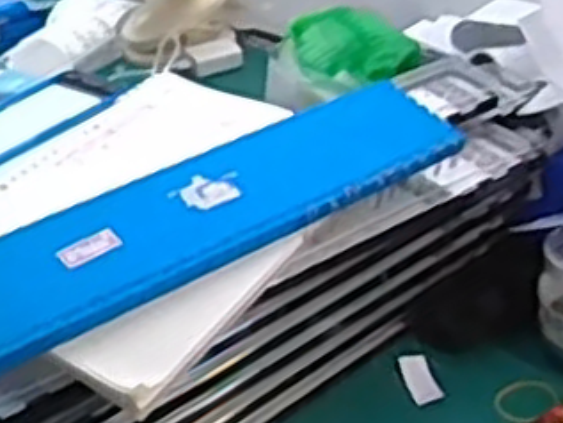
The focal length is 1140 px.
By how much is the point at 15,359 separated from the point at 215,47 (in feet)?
2.41

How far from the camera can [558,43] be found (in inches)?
33.19

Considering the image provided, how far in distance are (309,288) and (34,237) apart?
184mm

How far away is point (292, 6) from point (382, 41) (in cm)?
27.0

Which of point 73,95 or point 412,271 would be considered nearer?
point 412,271

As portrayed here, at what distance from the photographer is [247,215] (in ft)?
2.23

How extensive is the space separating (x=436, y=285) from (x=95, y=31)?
1.910ft

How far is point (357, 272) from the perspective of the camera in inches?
29.78

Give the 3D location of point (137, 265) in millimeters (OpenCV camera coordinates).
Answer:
(-79, 30, 634)

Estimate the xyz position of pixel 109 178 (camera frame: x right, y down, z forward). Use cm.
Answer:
(-11.0, -2.1, 73.4)

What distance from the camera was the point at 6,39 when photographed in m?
1.37

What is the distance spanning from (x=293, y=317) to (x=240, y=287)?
0.09 metres

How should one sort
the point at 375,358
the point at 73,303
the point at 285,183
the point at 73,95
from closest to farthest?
the point at 73,303 → the point at 285,183 → the point at 375,358 → the point at 73,95

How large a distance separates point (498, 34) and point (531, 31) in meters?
0.15

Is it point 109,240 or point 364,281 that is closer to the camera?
point 109,240

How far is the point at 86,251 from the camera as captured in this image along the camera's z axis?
2.116 ft

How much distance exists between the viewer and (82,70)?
4.101ft

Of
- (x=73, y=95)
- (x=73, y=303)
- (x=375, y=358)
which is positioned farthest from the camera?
(x=73, y=95)

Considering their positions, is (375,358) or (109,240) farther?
(375,358)

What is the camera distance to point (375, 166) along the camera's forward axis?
2.394ft

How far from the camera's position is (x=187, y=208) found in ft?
2.24

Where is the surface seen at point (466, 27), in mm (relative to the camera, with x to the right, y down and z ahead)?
(167, -166, 1031)

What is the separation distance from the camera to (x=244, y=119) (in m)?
0.78
